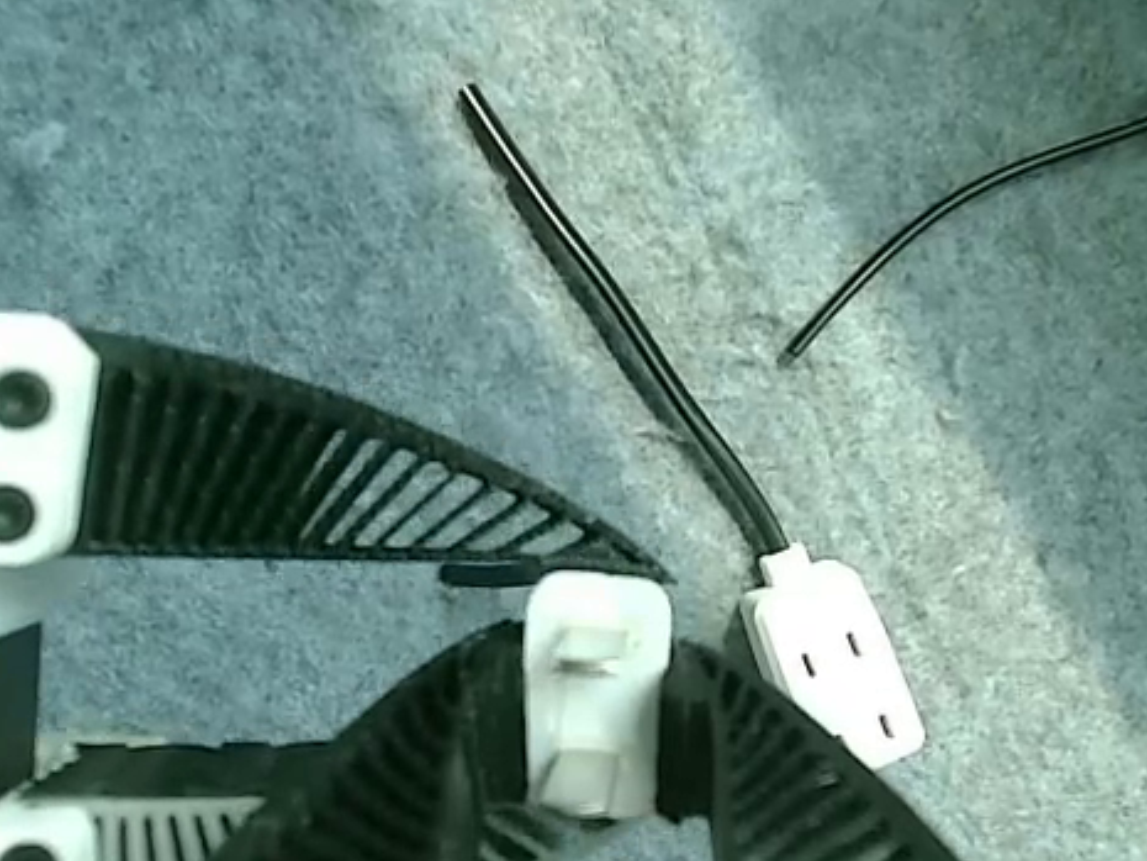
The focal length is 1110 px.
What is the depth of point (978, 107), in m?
0.272
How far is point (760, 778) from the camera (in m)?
0.098
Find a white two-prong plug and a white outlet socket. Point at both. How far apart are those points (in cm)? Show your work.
White two-prong plug: pixel (590, 714), depth: about 11.0 cm
White outlet socket: pixel (837, 662), depth: about 26.0 cm
Offset across the image: about 5.3 cm
Depth offset = 26.0 - 11.0 = 15.0 cm
Straight-line distance = sqrt(offset across the image^2 + depth offset^2) = sqrt(5.3^2 + 15.0^2) = 15.9 cm
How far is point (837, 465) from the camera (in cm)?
27.5
